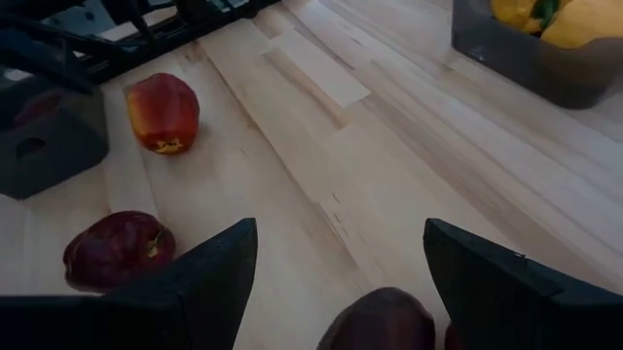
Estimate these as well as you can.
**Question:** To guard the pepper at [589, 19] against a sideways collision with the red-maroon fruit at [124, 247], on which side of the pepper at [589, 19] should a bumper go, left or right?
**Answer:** left

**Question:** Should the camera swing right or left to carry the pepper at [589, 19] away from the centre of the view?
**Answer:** left

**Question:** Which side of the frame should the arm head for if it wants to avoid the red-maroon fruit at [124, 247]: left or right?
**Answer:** right

